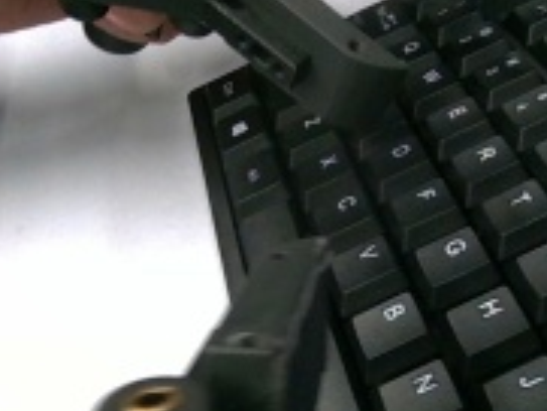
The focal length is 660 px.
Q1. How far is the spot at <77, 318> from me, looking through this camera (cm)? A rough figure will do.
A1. 21 cm.

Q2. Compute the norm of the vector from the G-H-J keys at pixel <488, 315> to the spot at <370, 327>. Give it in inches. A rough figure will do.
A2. 1 in.

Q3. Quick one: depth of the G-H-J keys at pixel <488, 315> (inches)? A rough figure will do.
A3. 5 in.

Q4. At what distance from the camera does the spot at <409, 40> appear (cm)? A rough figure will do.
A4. 21 cm.

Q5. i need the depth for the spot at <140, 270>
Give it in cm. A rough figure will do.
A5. 21 cm.

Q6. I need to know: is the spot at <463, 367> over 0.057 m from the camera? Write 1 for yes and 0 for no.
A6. 1

